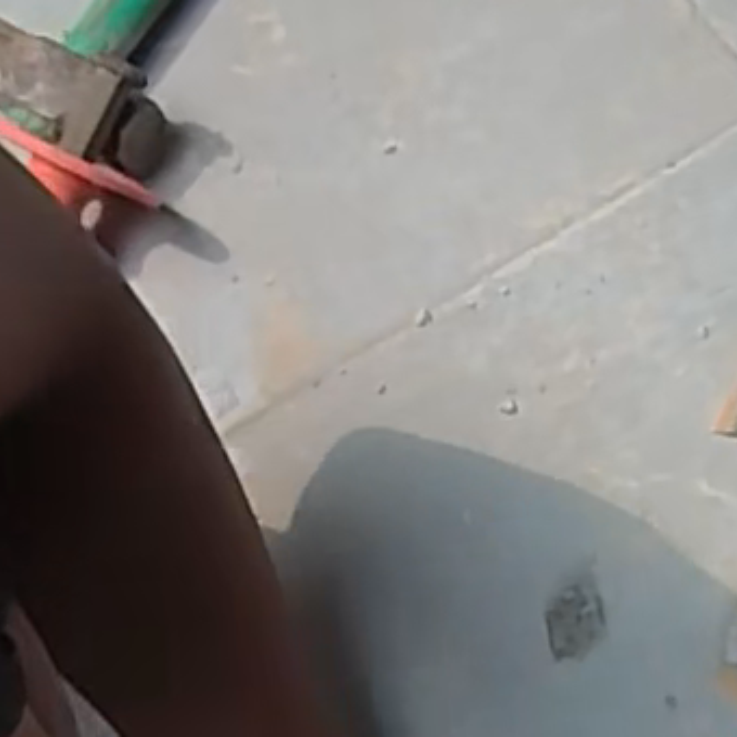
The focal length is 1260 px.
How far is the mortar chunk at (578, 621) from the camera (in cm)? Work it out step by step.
Edges: (576, 582), (576, 657)
Actual size ≈ 3.0 cm
Size in the image = 657 - 582 = 75 px
Depth = focal length · actual size / size in the image = 1260 · 3.0 / 75 = 50.4 cm
